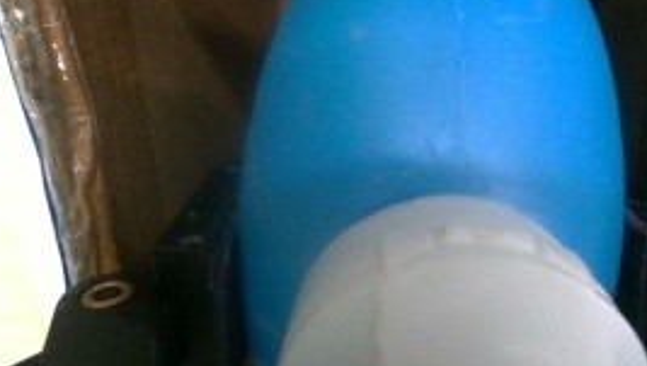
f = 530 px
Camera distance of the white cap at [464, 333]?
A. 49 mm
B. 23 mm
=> A
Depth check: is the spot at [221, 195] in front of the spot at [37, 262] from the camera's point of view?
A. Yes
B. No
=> A
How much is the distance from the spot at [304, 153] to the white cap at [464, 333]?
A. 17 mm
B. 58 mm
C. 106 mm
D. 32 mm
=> D
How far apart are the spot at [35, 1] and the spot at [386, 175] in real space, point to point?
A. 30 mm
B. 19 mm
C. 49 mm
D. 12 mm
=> C
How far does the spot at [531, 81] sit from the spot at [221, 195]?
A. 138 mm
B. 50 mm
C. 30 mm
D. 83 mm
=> B
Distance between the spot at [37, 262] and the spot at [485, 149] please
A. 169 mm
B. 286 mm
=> B
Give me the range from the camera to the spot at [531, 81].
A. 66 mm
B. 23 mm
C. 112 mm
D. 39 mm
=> A
